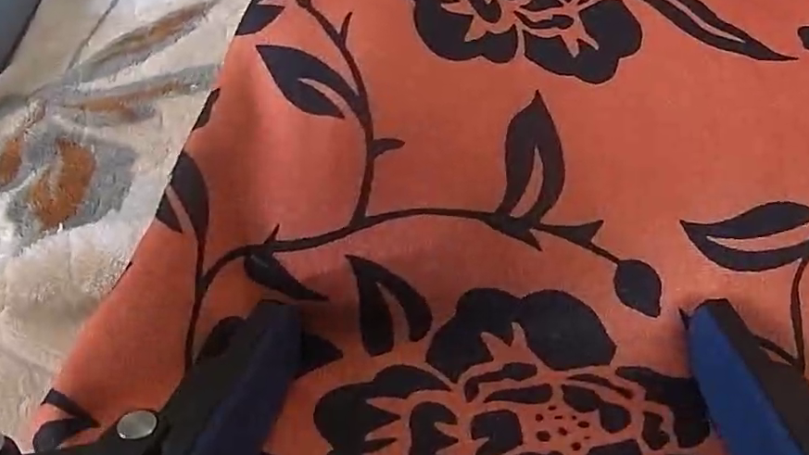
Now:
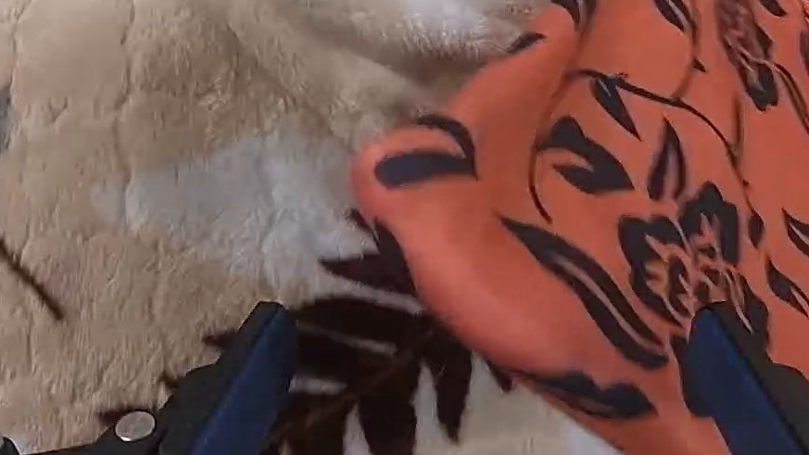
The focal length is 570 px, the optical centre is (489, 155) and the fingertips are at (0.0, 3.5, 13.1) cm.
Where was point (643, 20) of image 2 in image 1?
[281, 145]
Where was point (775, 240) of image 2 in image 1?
[682, 276]
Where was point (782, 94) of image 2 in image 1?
[651, 23]
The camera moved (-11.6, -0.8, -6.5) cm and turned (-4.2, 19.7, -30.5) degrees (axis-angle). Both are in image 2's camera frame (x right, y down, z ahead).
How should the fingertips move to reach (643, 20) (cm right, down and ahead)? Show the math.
In image 1: (281, 145)
Lens distortion: small
Corrected for the turn = (281, 145) rotated by (4.2, -19.7, 30.5) degrees = (79, -89)
Parallax in x = 79 - 643 = -564 px
Pixels from centre = 79 - 489 = -410 px
Depth = (focal length × move right - pixels from centre × move ahead) / parallax = (570 × (-11.6) - (-410) × (-6.5)) / (-564) = (-6612 - 2665) / (-564) = -9277 / (-564) = 16.4 cm
Right of the camera ≈ 4.6 cm
Down from the camera ≈ -4.1 cm
Offset = (right, down, depth) - fingertips = (4.6, -4.1, 16.4) - (0.0, 3.5, 13.1) = (4.6, -7.6, 3.3) cm
Would the fingertips close on that exact spot? no
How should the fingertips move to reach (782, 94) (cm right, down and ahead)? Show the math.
In image 1: (651, 23)
Lens distortion: too large to triangulate
Estimated depth ≈ 22.0 cm
Right of the camera ≈ 12.6 cm
Down from the camera ≈ -2.6 cm
Offset = (right, down, depth) - fingertips = (12.6, -2.6, 22.0) - (0.0, 3.5, 13.1) = (12.6, -6.1, 8.9) cm
Would the fingertips close on that exact spot? no
